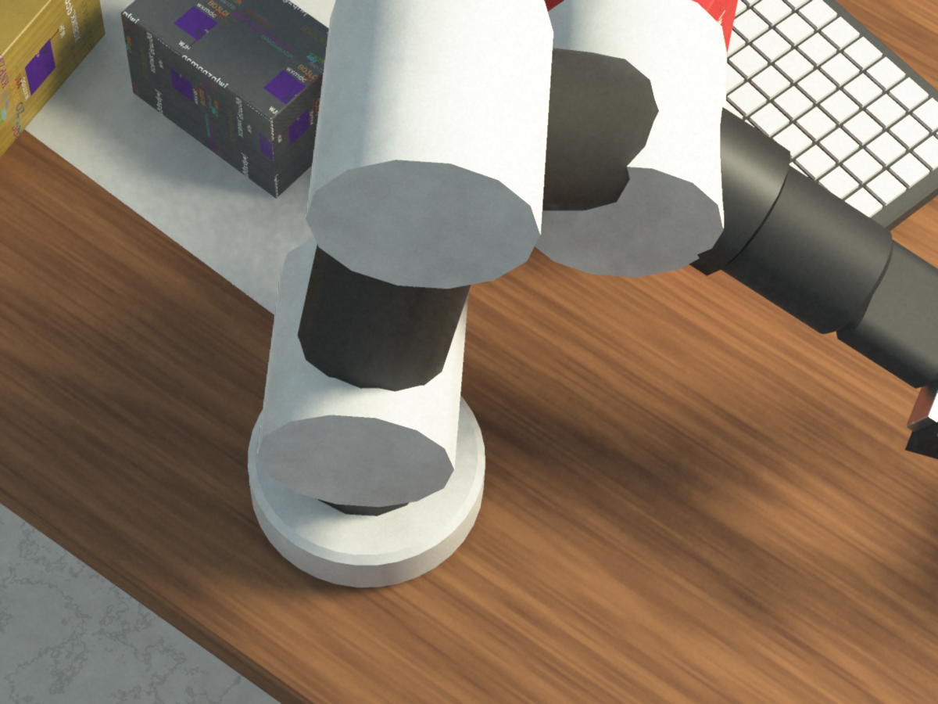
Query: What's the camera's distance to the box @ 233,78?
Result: It's 1.32 m away.
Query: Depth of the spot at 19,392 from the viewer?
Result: Maybe 1.31 m.
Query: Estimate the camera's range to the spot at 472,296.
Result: The camera is 1.34 m from the spot at 472,296.
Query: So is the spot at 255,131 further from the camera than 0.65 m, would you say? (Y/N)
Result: Y.
